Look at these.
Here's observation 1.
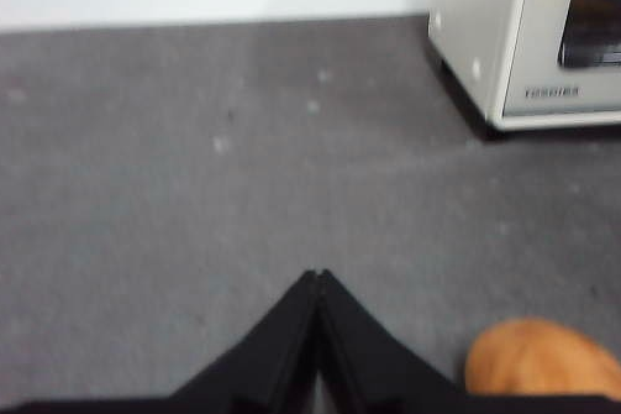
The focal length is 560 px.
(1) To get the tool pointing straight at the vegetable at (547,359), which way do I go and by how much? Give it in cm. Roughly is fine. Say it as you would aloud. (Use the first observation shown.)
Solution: Nine centimetres right, seven centimetres down.
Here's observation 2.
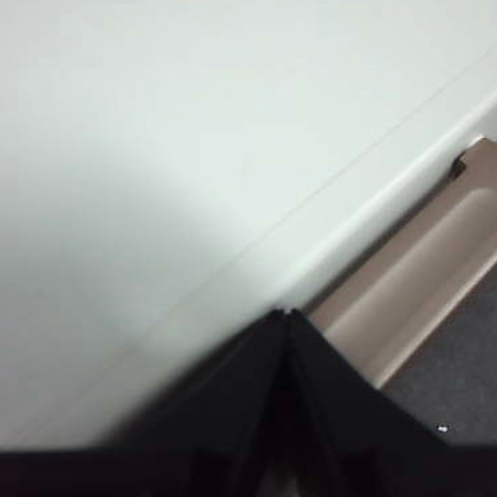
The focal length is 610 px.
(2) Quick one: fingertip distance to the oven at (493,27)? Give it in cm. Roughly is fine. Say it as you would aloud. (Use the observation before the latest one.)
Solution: Thirty-five centimetres.
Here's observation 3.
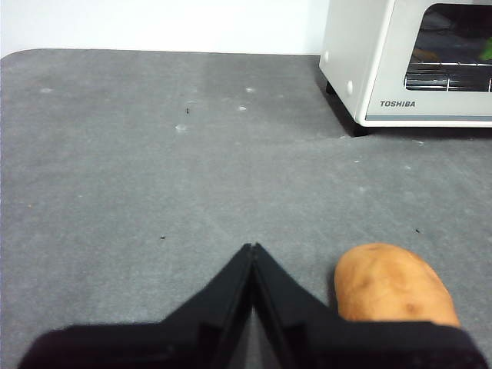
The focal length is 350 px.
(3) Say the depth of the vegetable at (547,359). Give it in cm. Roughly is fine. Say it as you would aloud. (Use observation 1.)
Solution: Twenty-one centimetres.
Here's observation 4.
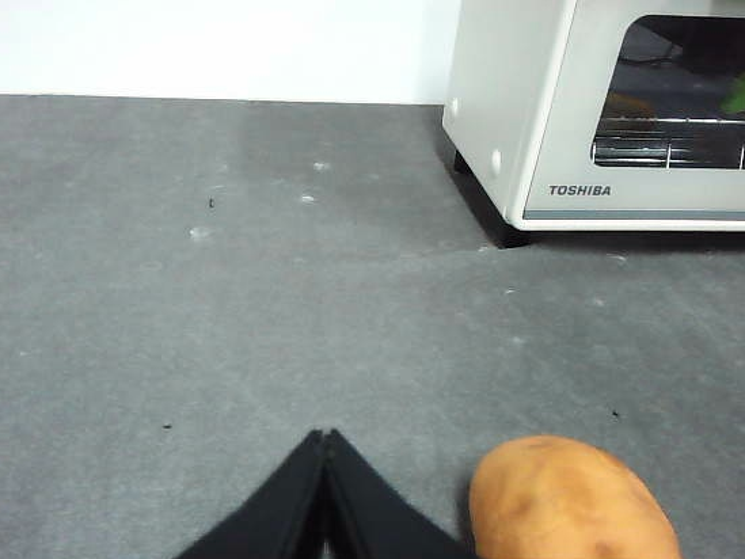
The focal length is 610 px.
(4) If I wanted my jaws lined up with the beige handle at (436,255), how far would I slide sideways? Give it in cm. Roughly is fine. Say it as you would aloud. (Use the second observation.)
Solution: Four centimetres right.
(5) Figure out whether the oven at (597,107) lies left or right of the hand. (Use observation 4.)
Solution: Right.
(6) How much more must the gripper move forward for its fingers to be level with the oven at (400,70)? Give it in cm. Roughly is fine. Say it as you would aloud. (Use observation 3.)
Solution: Twenty-nine centimetres.
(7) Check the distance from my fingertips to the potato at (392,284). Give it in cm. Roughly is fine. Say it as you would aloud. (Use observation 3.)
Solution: Ten centimetres.
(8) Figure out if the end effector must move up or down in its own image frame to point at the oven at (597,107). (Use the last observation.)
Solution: Up.
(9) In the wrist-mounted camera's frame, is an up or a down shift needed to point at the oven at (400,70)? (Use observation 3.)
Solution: Up.
